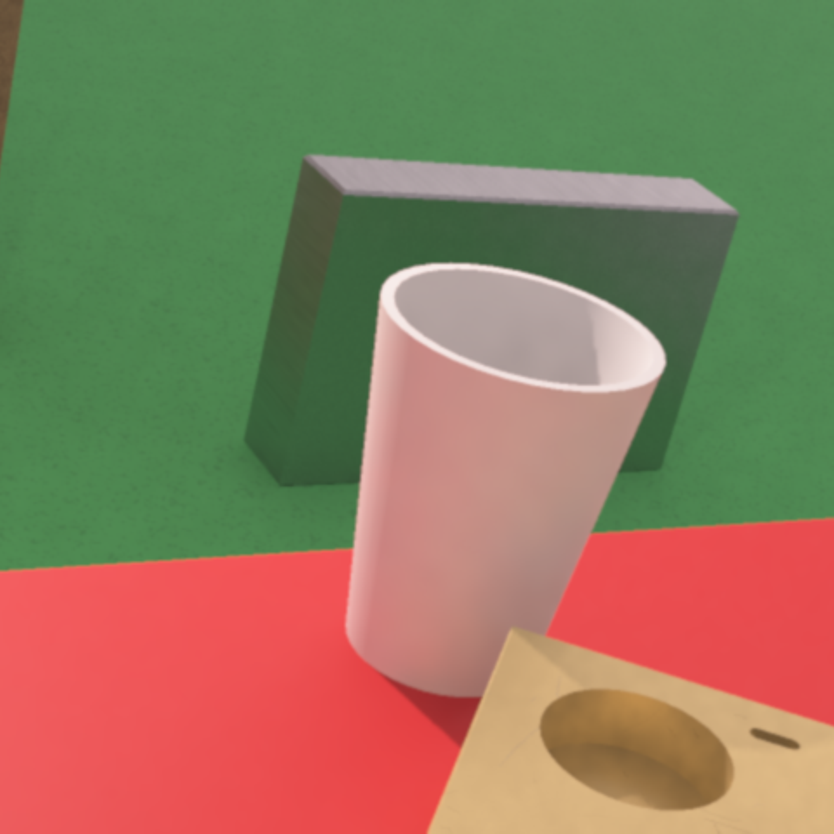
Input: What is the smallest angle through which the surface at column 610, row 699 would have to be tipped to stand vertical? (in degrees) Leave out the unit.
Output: 1
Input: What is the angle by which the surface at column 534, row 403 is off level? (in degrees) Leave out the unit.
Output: 84
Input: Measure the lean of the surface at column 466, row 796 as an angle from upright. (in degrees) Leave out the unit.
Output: 90
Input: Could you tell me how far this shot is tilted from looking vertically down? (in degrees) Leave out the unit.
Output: 65
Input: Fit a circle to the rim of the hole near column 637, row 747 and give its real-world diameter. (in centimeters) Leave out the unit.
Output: 4.1
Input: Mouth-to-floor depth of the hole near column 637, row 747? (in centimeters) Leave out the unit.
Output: 1.4
